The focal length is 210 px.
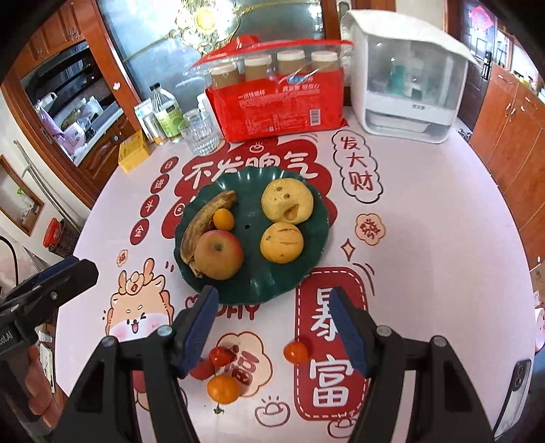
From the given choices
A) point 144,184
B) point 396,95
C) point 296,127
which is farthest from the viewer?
point 144,184

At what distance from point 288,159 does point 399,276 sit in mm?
295

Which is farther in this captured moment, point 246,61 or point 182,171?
point 182,171

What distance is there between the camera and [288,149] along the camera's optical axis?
1.361ft

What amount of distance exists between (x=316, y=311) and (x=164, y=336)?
212 mm

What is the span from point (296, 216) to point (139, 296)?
29.6 cm

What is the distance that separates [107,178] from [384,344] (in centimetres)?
167.4

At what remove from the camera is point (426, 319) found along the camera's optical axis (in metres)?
0.21

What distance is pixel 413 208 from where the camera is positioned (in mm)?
295

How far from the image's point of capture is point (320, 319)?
0.24m

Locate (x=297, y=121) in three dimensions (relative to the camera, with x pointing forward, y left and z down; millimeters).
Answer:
(403, -53, -246)

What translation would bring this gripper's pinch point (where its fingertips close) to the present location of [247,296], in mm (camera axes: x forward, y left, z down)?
(124, 33, 42)

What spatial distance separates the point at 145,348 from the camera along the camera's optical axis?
61 millimetres

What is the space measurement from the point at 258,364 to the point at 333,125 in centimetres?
48.1

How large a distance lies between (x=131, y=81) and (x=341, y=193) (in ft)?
2.35

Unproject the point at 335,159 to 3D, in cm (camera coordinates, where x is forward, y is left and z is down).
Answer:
(37.7, -12.2, -14.7)

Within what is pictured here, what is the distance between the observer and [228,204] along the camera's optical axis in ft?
1.08

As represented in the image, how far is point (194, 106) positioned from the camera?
0.52 meters

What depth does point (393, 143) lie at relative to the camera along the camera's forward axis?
0.38 m

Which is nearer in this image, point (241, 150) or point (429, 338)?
point (429, 338)

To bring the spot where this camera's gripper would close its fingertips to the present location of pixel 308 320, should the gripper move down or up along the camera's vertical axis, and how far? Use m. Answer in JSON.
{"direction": "down", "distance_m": 0.072}

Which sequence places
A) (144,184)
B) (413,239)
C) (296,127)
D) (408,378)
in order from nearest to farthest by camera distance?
(408,378) < (413,239) < (296,127) < (144,184)

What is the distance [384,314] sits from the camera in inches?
8.96

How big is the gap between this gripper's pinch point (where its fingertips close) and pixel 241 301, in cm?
13.2

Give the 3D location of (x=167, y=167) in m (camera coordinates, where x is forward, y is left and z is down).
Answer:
(0.468, 0.274, -0.172)

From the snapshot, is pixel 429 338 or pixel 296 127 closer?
pixel 429 338

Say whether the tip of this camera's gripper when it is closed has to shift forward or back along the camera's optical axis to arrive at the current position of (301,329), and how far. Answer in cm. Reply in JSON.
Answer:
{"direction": "forward", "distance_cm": 11.0}
